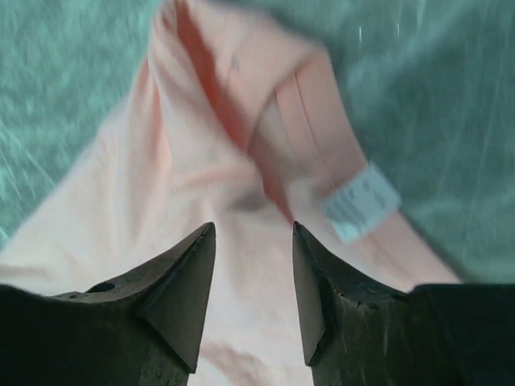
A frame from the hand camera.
**Suppose a check flags an error unless the care label near (362,204) sits right of the gripper from the camera's view. Would the check pass?**
Yes.

**If the photo were rotated a quarter turn clockwise, would the care label near (362,204) end up nearer the bottom or top?**
Bottom.

